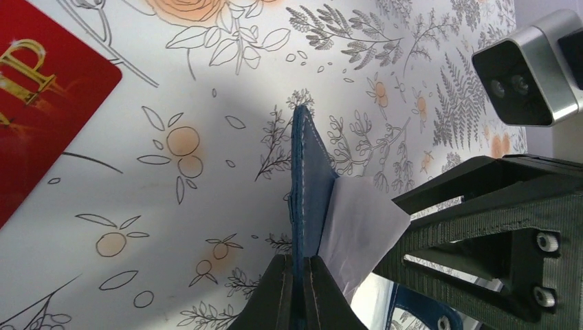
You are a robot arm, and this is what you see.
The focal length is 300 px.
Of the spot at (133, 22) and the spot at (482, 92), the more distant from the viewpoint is the spot at (482, 92).
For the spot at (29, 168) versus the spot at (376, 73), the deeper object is the spot at (376, 73).
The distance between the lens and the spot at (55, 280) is 9 cm.
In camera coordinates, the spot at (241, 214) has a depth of 13 cm.
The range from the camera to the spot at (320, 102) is 16 cm.
